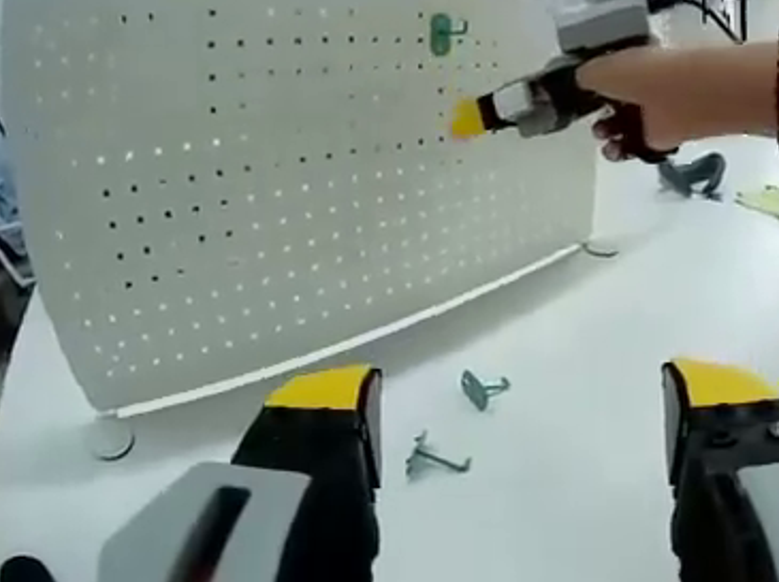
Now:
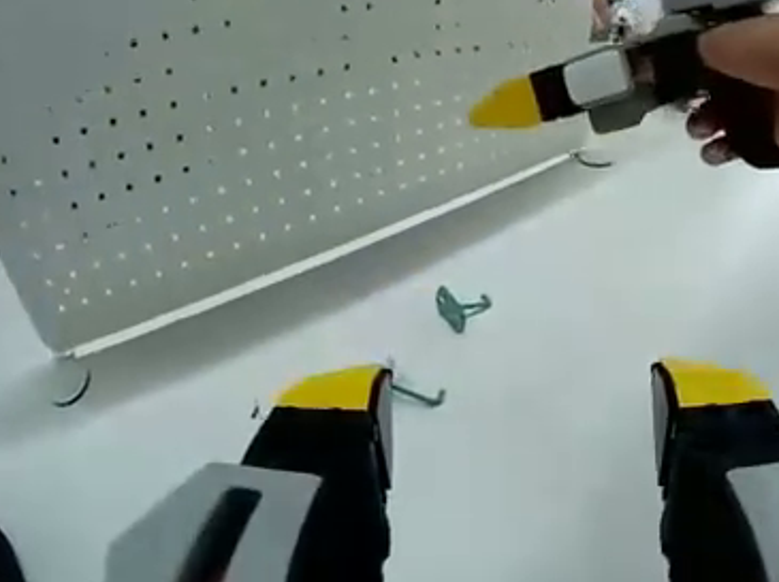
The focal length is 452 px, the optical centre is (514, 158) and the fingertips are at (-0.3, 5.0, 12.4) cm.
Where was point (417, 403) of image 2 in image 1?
[444, 468]
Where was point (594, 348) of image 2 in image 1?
[607, 419]
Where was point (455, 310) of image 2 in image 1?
[478, 390]
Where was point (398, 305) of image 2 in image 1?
[426, 386]
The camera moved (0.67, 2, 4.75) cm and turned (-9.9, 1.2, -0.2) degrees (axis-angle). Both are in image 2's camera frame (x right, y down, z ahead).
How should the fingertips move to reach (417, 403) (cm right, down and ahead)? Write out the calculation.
Same point in image 1: (444, 468)
Lens distortion: too large to triangulate
Depth by eye ≈ 25.6 cm
Right of the camera ≈ -6.3 cm
Down from the camera ≈ 15.9 cm
Offset = (right, down, depth) − fingertips = (-6.3, 15.9, 25.6) − (-0.3, 5.0, 12.4) = (-6.0, 10.9, 13.2) cm
Is that point where the fingertips would close? no
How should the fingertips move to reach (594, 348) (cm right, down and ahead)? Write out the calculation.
Same point in image 1: (607, 419)
Lens distortion: too large to triangulate
Depth by eye ≈ 30.8 cm
Right of the camera ≈ 5.9 cm
Down from the camera ≈ 14.0 cm
Offset = (right, down, depth) − fingertips = (5.9, 14.0, 30.8) − (-0.3, 5.0, 12.4) = (6.2, 9.0, 18.4) cm
Is that point where the fingertips would close? no
